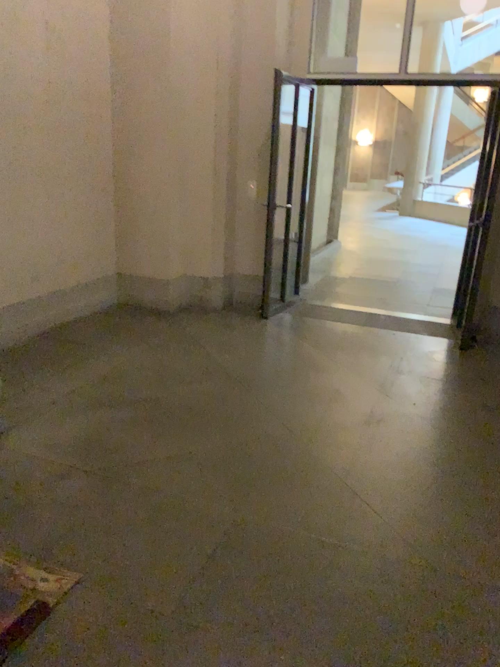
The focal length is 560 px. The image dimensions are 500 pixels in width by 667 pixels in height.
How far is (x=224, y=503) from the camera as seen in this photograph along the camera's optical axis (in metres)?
2.45

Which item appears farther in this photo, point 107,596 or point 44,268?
point 44,268

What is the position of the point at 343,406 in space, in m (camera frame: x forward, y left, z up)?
(3.43, -0.57, -0.46)

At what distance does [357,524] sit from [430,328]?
3005 mm

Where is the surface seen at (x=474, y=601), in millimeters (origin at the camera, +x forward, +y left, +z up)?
(1975, -792, -961)

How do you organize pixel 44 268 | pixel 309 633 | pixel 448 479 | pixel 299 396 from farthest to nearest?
pixel 44 268, pixel 299 396, pixel 448 479, pixel 309 633

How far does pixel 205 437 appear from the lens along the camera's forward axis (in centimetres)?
299

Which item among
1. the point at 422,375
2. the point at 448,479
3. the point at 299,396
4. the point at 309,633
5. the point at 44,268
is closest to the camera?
the point at 309,633

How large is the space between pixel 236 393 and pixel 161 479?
105 centimetres

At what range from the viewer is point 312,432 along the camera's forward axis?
10.2 ft

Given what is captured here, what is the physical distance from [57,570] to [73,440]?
953 mm

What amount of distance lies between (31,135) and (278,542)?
3.30 meters

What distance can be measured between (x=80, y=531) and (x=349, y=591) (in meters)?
1.06

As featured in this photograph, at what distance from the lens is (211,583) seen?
1988 millimetres

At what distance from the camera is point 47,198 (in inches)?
166

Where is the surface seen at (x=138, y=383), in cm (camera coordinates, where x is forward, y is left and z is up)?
(362, 74, -33)

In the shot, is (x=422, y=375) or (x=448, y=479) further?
(x=422, y=375)

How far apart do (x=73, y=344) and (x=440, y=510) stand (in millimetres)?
2909

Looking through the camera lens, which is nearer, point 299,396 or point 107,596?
point 107,596

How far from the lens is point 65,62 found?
4.30 m

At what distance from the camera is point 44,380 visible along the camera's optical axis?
3.58 metres

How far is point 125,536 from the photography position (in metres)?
2.20

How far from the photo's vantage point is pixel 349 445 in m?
2.98
